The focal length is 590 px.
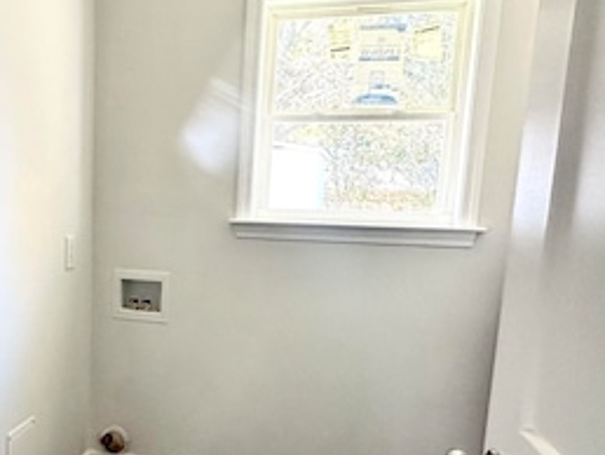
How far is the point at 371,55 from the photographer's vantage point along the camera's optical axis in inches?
99.1

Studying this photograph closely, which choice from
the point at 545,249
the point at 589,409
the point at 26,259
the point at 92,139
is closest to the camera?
the point at 589,409

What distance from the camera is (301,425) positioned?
8.12 feet

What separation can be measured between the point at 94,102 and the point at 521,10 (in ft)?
5.16

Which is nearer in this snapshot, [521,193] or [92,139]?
[521,193]

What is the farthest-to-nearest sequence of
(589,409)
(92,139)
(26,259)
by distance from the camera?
1. (92,139)
2. (26,259)
3. (589,409)

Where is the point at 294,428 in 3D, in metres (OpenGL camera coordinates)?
(-0.05, -0.84, -2.48)

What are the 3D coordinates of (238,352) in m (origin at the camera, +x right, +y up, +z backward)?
(-0.28, -0.53, -2.46)

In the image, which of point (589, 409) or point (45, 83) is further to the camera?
point (45, 83)

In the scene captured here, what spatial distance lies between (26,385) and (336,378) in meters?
1.23

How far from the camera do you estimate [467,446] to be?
8.02ft

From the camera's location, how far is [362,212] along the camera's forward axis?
2.51 m

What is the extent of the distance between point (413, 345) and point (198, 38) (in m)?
1.47

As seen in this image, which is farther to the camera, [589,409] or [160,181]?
[160,181]

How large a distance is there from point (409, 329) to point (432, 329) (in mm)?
81

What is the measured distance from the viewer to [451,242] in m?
2.44

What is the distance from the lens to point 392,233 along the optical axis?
95.4 inches

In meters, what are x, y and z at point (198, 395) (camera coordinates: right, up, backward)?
(-0.45, -0.73, -2.47)

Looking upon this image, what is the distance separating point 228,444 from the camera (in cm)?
248

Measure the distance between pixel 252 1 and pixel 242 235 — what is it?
902mm

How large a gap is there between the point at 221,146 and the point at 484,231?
1016 mm

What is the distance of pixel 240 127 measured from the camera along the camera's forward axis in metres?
2.44

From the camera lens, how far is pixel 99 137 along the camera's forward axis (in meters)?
2.44
